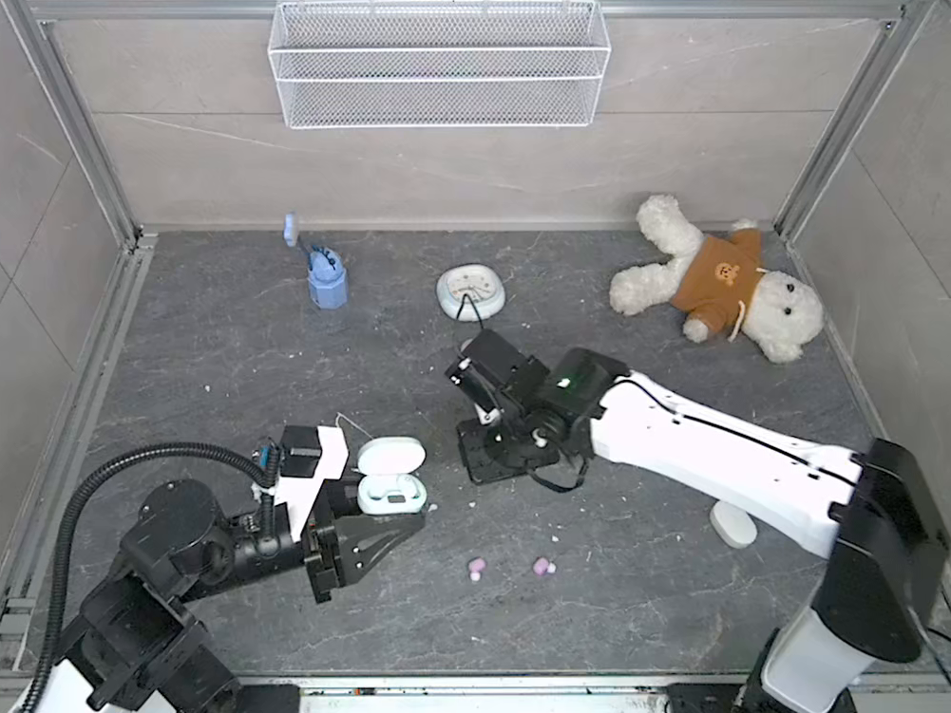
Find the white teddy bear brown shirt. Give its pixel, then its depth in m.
(724, 280), 1.057 m
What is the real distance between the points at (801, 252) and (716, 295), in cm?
32.9
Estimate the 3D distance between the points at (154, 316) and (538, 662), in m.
0.757
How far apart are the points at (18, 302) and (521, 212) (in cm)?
80.1
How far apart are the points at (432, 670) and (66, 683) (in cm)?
42.4
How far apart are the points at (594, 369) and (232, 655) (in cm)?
54.9
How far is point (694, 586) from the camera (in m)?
0.849
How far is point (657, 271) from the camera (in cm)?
109.6
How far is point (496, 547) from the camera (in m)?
0.877
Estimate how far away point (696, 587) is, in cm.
84.8
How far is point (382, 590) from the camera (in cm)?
84.3
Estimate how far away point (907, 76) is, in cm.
99.1
